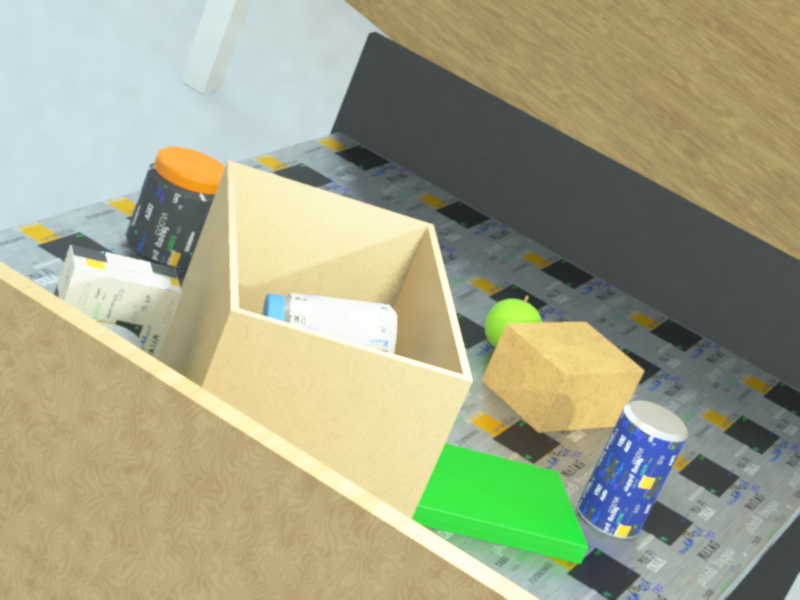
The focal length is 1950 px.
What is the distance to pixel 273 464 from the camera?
1300mm

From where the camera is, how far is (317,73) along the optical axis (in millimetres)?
5481

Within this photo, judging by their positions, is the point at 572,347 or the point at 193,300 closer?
the point at 193,300

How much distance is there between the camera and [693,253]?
7.939ft

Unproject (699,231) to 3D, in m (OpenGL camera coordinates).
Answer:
(0.370, 0.085, -2.410)

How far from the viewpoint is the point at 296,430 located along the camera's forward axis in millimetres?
1545

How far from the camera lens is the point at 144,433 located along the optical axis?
1.342 meters

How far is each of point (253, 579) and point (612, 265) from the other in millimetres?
1225

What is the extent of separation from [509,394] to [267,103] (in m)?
3.155

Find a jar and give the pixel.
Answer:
(174, 206)

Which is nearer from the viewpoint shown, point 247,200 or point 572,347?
point 247,200

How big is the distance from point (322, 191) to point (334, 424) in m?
0.305

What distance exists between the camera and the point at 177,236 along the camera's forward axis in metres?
2.022

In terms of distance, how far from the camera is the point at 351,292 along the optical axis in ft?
5.983

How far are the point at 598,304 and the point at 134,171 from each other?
218.2 centimetres

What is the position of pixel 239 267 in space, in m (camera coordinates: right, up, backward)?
(-0.148, 0.030, -1.802)

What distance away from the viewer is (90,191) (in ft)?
13.809

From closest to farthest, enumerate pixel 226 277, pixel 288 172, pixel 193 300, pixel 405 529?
pixel 405 529 → pixel 226 277 → pixel 193 300 → pixel 288 172
